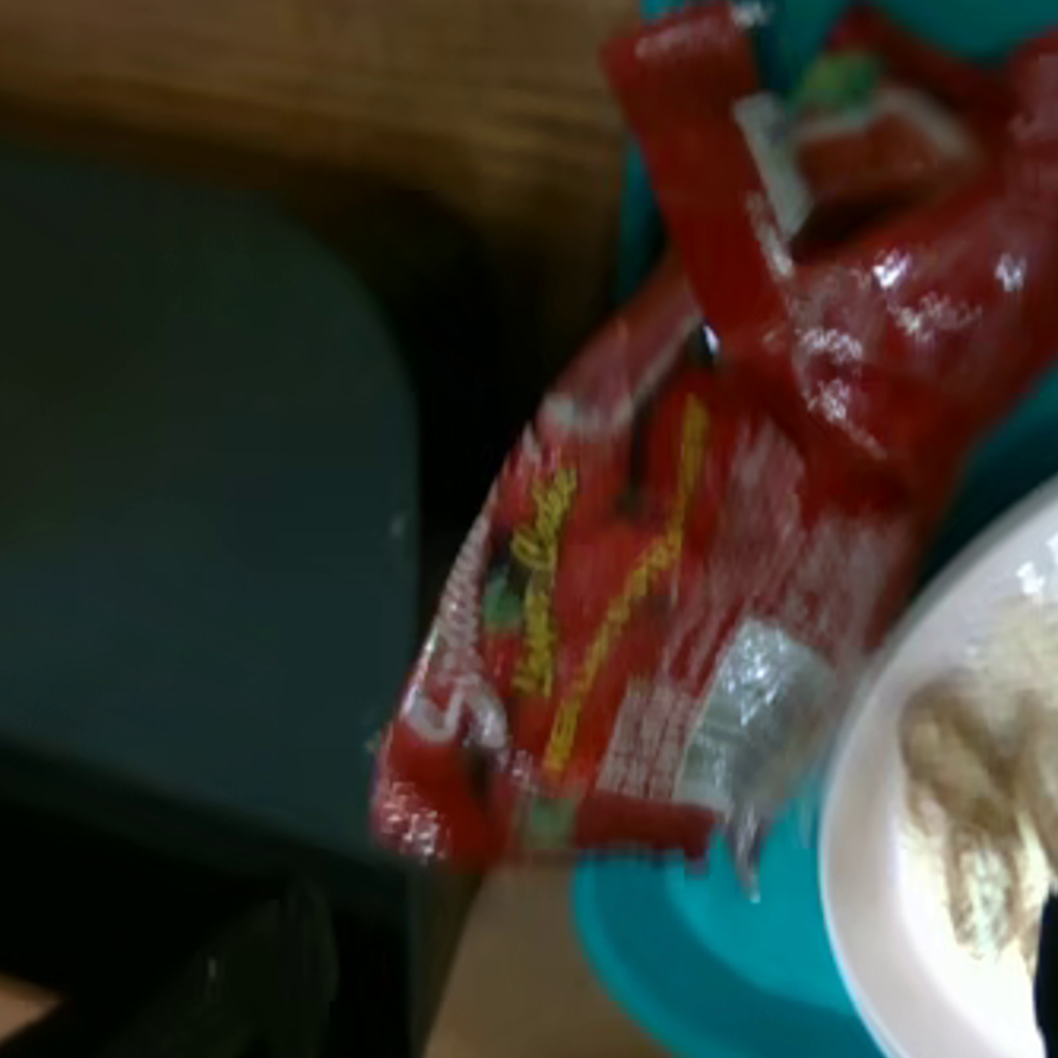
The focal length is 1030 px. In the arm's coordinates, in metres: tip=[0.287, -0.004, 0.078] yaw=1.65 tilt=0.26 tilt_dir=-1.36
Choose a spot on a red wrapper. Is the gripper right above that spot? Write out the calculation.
Red wrapper: at (730, 476)
Spot straight below the gripper: (779, 637)
Error right in the picture ≈ -0.007 m
Error up in the picture ≈ 0.023 m
Picture right, in the arm's axes = (cos(yaw), sin(yaw)) = (cos(1.65), sin(1.65)) = (-0.079, 0.997)
Picture up, in the arm's axes = (-sin(yaw), cos(yaw)) = (-0.997, -0.079)
Move = error right · picture right + error up · picture up = -0.007 · (-0.079, 0.997) + 0.023 · (-0.997, -0.079) = (-0.022, -0.009) m
Goal = tip + move = (0.287, -0.004) + (-0.022, -0.009) = (0.265, -0.013) m
Length of the move = √((-0.022)² + (-0.009)²) = 0.024 m
Lined up (within 0.02 m)? 0.024 ≥ 0.02, so no
